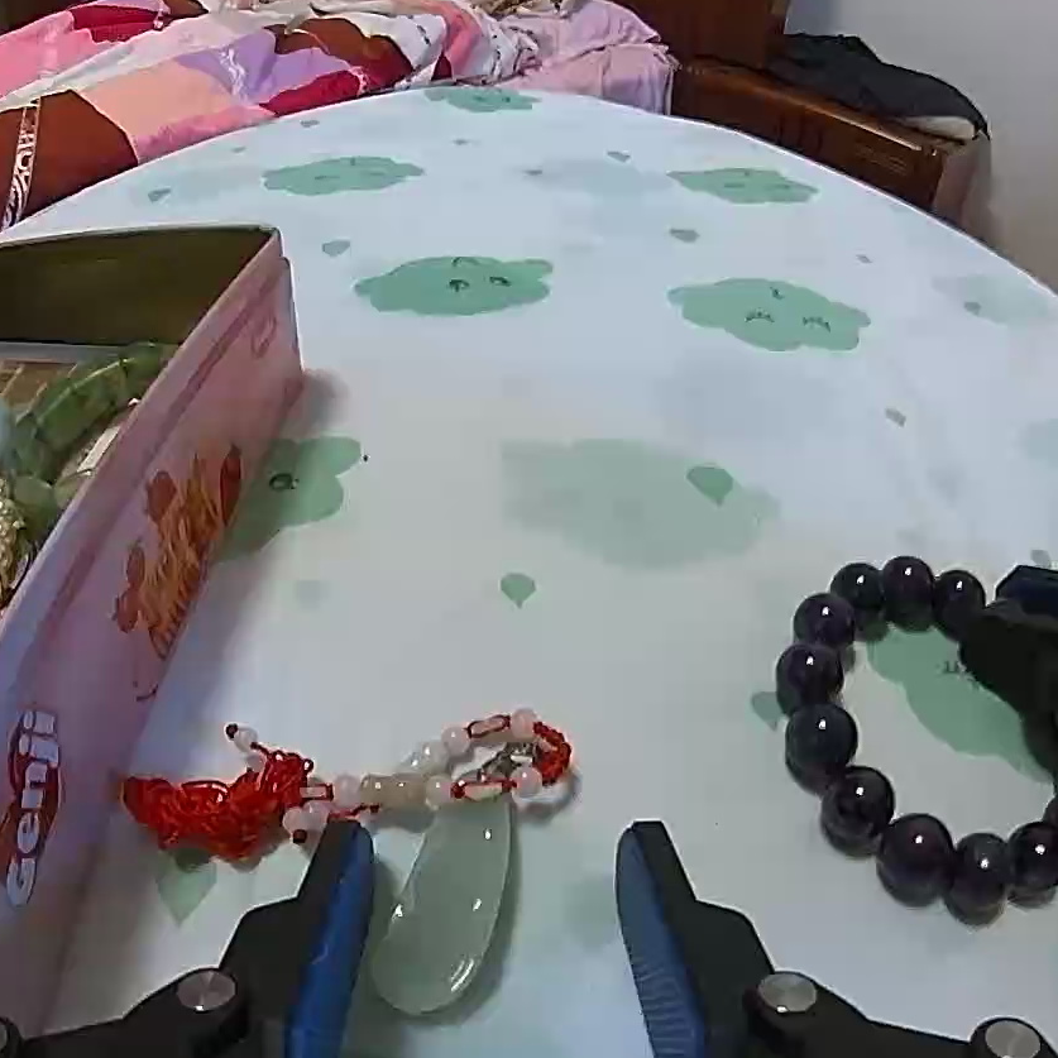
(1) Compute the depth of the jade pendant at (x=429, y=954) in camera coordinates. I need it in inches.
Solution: About 4.5 inches
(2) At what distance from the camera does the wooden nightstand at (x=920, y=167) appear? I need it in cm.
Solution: About 96.0 centimeters
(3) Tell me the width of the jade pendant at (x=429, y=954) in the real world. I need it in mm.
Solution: About 16 millimeters
